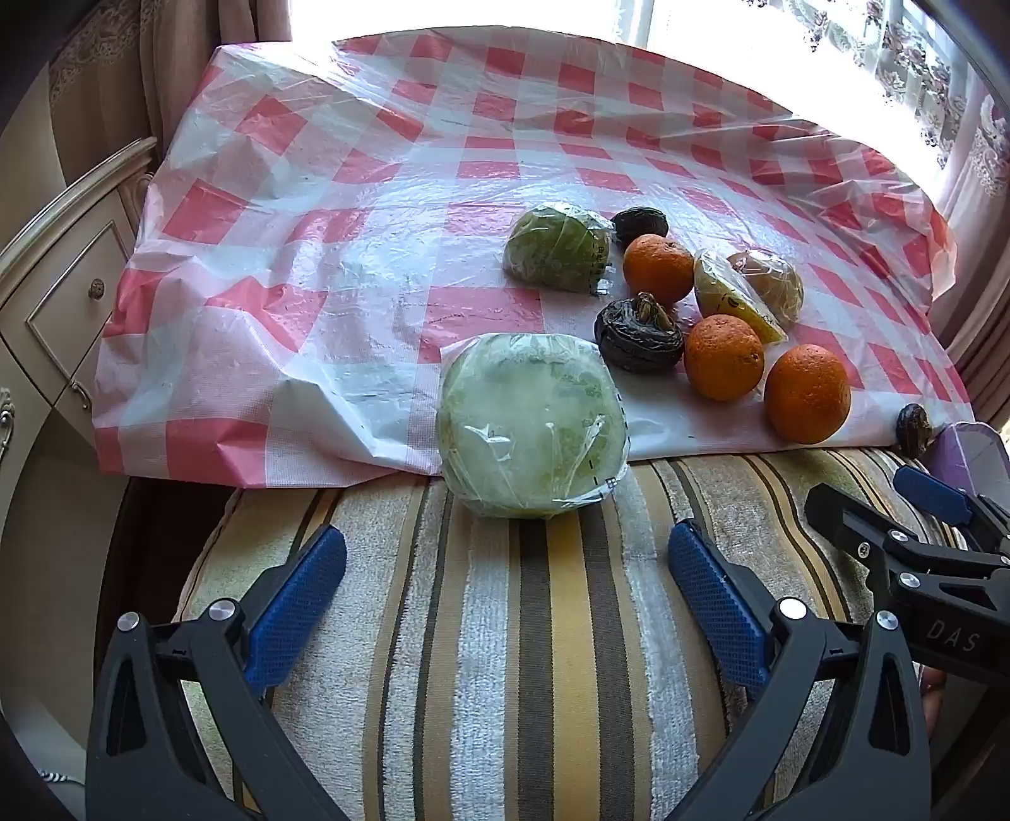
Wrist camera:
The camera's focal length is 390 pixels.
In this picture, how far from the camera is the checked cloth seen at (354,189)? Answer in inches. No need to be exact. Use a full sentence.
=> The distance from the camera to the checked cloth seen at (354,189) is 11 in.
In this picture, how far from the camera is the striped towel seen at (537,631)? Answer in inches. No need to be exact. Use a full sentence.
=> The distance from the camera to the striped towel seen at (537,631) is 4 in.
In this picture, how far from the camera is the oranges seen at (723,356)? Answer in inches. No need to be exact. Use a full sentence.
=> The distance from the camera to the oranges seen at (723,356) is 5 in.
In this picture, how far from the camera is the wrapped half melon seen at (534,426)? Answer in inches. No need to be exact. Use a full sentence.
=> The distance from the camera to the wrapped half melon seen at (534,426) is 4 in.
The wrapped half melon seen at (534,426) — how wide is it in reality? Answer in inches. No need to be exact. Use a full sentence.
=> A gripper closing on the wrapped half melon seen at (534,426) needs an opening of about 2 in.
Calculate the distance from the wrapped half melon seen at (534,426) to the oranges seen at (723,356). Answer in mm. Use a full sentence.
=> The direct distance between the wrapped half melon seen at (534,426) and the oranges seen at (723,356) works out to 89 mm.
